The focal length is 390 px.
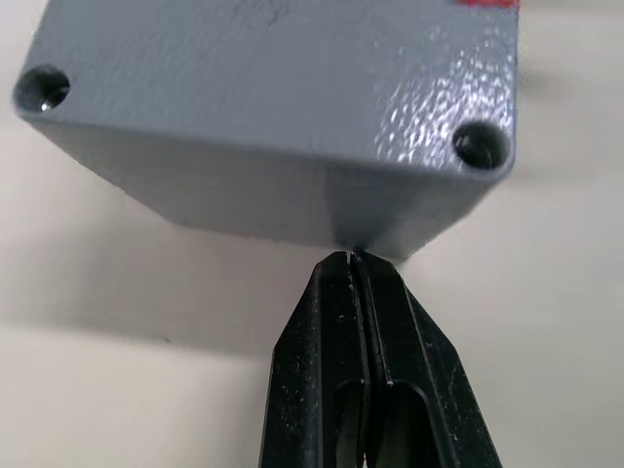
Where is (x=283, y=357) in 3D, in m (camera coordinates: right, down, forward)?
(-0.005, 0.020, 0.062)

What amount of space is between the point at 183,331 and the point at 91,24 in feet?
0.225

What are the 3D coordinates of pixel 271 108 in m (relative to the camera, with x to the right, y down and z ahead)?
(-0.006, -0.018, 0.056)

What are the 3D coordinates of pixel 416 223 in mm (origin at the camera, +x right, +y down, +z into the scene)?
(20, -2, 76)

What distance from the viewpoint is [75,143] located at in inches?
2.46

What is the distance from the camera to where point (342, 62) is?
0.189 feet

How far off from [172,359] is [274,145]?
2.63 inches

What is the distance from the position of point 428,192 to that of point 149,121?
44 millimetres

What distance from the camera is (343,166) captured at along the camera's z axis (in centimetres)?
5.6

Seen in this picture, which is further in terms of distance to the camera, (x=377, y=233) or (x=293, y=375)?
(x=377, y=233)

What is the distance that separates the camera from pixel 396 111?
5.6 centimetres

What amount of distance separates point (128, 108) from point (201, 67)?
12 mm

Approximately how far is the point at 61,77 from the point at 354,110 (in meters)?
0.045

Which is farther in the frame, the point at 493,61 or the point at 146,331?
the point at 146,331

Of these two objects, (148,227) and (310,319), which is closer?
(310,319)

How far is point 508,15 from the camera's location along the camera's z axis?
0.060 metres

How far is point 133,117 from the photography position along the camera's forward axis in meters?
0.056

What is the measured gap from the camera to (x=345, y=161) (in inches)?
2.17

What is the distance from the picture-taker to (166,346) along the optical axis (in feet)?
0.316

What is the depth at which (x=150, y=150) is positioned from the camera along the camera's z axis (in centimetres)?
6.2

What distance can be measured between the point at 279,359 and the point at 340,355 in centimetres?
1.0
